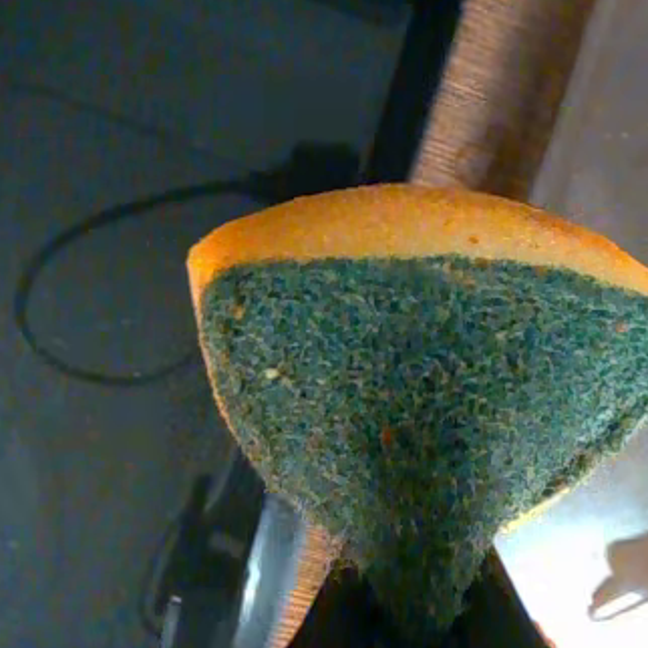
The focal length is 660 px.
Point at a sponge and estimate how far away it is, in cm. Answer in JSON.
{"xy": [447, 345], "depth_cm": 7.1}
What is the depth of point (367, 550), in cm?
7.6
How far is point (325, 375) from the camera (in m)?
0.073
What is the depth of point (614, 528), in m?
0.189
